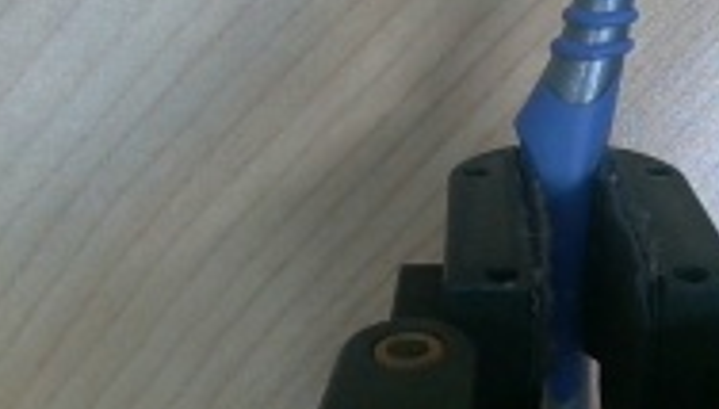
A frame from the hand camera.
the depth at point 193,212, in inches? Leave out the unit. 5.5
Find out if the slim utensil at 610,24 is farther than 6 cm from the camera yes
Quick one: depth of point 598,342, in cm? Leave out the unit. 9.0
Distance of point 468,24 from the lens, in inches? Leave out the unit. 5.1
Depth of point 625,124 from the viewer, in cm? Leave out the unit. 12.7
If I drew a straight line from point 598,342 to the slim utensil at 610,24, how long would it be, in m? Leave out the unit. 0.035
